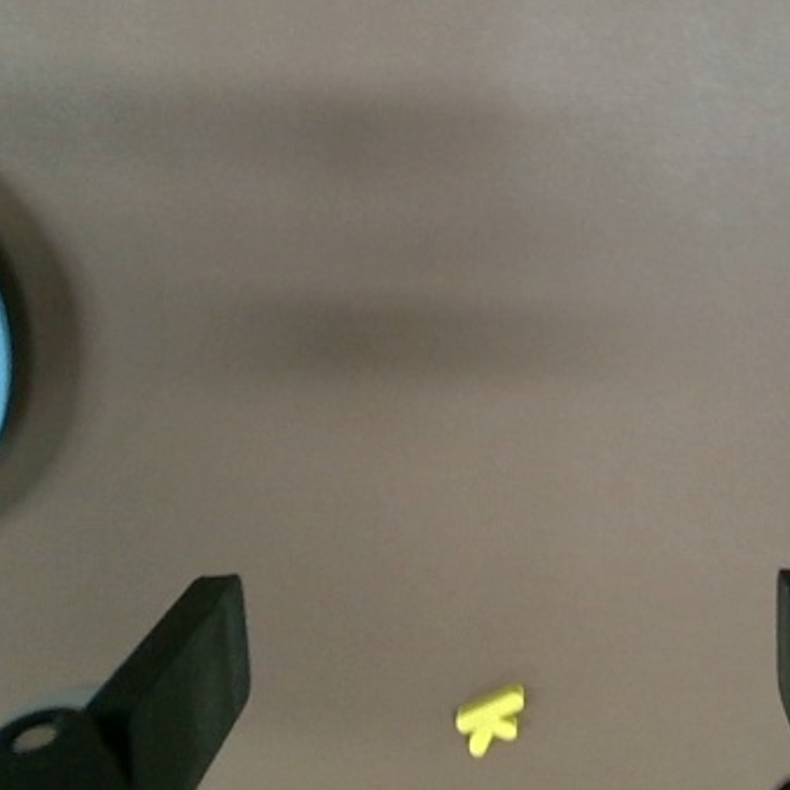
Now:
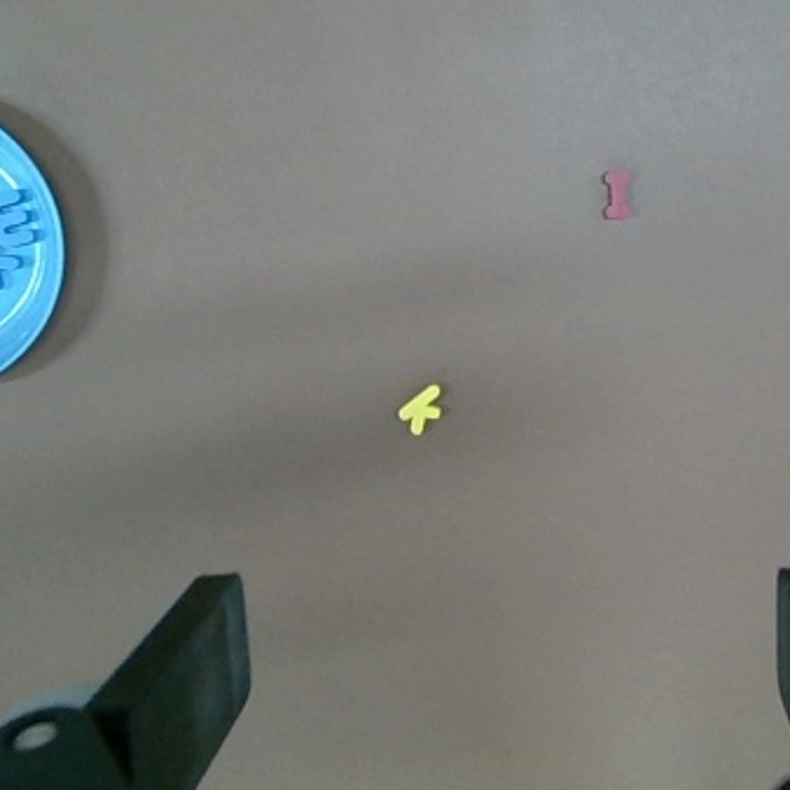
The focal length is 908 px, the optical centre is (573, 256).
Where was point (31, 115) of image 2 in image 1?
out of view
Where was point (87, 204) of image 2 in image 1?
[59, 329]
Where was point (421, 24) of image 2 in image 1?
[627, 175]
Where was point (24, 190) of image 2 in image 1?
out of view
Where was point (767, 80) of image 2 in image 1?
out of view
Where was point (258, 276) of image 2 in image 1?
[293, 487]
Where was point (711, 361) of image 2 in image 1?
out of view
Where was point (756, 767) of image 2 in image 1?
out of view
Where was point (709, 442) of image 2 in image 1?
out of view
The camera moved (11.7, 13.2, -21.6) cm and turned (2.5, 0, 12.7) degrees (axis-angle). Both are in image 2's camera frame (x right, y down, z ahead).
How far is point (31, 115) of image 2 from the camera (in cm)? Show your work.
Match in image 1: out of view, so can't triangulate
Depth ≈ 59.5 cm
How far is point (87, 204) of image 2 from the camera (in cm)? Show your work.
Match in image 1: (59, 329)
Lens distortion: small
Without the rotation = (59, 329) rotated by (-2.5, 0, -12.7) degrees = (89, 481)
Disparity in y = 481 - 204 = 277 px
Pixels from centre = 481 - 256 = 225 px
Depth = (focal length × move down - pixels from centre × move ahead) / disparity = (908 × 13.2 - 225 × (-21.6)) / 277 = (11985.6 - (-4860)) / 277 = 16845.6 / 277 = 60.8 cm
